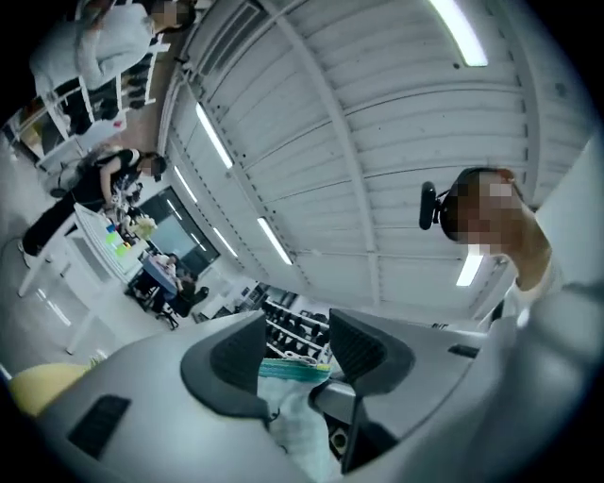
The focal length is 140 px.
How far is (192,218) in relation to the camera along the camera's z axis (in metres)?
4.74

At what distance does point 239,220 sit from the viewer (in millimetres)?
3708

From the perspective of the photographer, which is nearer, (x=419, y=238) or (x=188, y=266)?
(x=419, y=238)

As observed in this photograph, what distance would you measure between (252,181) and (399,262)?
297.0cm

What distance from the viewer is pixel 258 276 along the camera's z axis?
5.42 metres

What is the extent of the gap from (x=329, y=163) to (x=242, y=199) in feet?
7.16

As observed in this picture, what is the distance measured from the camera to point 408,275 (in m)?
2.11

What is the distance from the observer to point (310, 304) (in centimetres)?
651.3

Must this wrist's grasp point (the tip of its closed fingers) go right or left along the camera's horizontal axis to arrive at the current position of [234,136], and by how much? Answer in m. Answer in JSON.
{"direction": "left", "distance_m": 1.138}

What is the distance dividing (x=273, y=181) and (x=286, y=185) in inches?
10.60

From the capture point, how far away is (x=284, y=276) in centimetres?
457.0

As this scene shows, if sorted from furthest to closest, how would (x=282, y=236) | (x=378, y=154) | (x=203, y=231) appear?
1. (x=203, y=231)
2. (x=282, y=236)
3. (x=378, y=154)

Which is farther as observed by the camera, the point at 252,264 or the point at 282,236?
the point at 252,264

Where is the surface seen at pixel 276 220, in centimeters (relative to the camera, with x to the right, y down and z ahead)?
(-49.1, -43.5, 290.6)

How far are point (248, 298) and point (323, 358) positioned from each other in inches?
171.95

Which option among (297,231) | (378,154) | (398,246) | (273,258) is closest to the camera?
(378,154)

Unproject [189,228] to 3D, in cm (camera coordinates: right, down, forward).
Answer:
(-427.1, -48.1, 465.6)

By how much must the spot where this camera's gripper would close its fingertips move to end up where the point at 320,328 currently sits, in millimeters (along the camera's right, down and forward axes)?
(368, 1623, 2356)

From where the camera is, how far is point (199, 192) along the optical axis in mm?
3431

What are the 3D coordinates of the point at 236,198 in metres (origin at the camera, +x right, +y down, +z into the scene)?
(-1.512, -1.007, 3.120)

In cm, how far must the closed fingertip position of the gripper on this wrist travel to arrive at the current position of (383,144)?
175.4

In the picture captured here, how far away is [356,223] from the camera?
79.93 inches

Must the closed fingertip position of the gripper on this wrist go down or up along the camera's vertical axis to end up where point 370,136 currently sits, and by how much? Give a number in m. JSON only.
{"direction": "up", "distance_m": 1.160}

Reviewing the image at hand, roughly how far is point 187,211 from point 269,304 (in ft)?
15.36

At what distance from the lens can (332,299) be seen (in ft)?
11.73

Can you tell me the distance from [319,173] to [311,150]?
1.026ft
